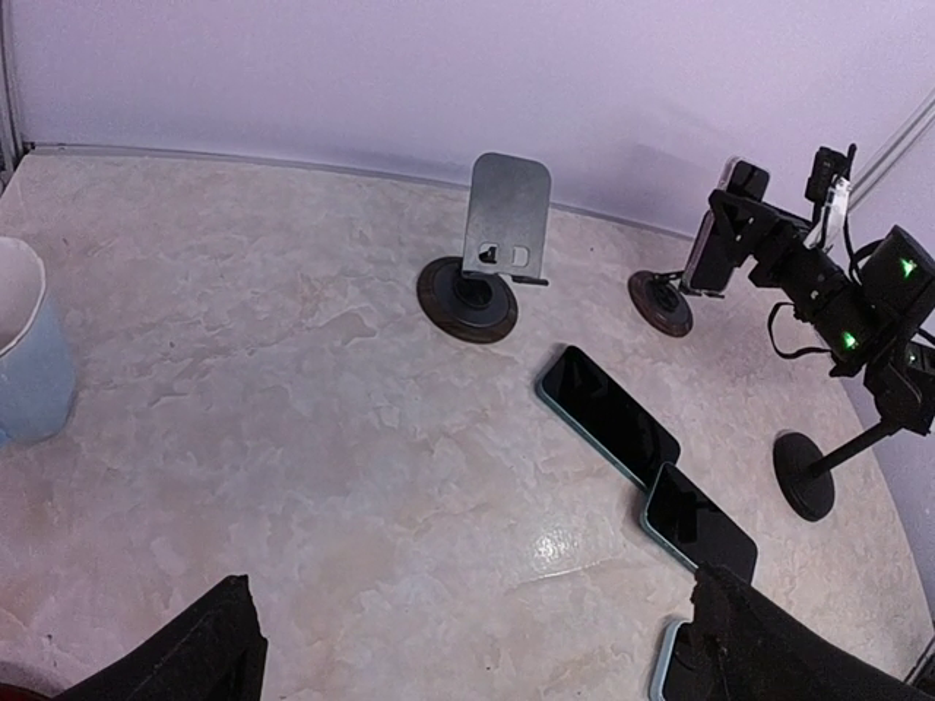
Prompt: Which one is closer to the fingertips here, the dark brown-rimmed disc near (x=475, y=310) or the blue mug? Tell me briefly.
Response: The blue mug — that one's closer.

Prompt: Along the approach direction, how far is the top phone near (x=576, y=387) past the fingertips? Tell me briefly.
Response: 31.4 cm.

Prompt: For alignment with the top phone near (x=576, y=387), would you move the gripper left or right? Tell me briefly.
Response: I'm going with right.

